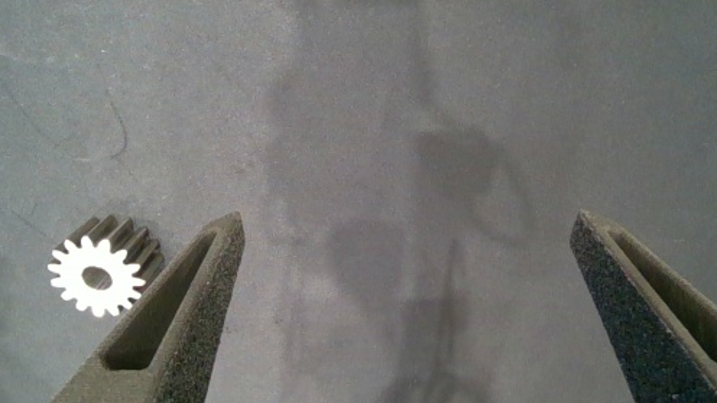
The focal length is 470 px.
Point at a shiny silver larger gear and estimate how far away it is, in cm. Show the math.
Position in the image: (106, 263)
Edges: (70, 299), (142, 228)
Size in the image = sqrt((142 - 70)**2 + (299 - 228)**2) = 101 px
True size ~ 5.4 cm
Depth = focal length * true size / size in the image = 470 * 5.4 / 101 = 25.1 cm
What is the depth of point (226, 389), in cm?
33.2
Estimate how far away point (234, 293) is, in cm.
29.6
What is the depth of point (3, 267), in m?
0.281
